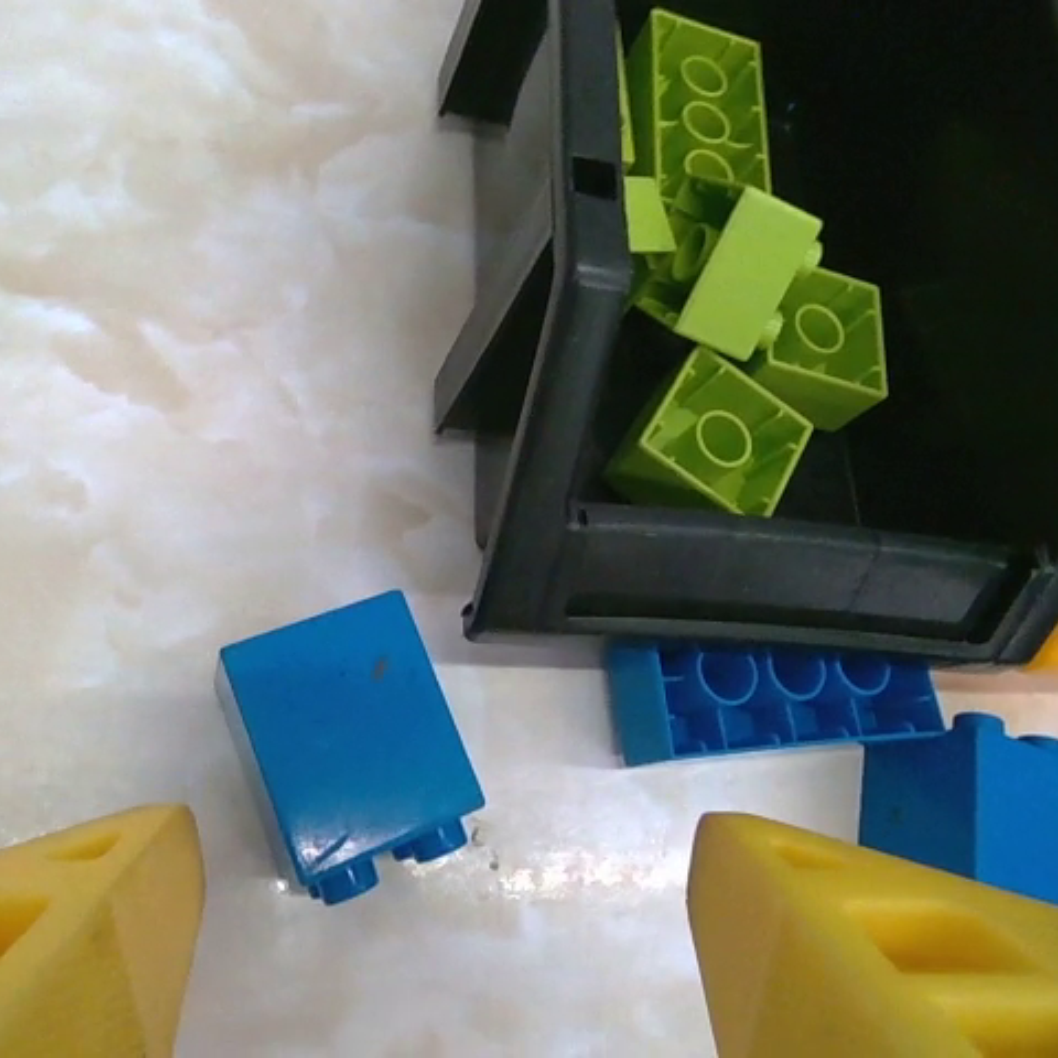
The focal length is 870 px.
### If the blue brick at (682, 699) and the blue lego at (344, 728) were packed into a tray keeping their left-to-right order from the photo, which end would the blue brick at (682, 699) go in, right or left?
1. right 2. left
1

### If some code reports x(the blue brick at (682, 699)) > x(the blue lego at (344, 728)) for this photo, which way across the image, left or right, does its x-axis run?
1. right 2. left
1

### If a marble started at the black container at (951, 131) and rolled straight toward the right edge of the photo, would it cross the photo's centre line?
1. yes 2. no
2

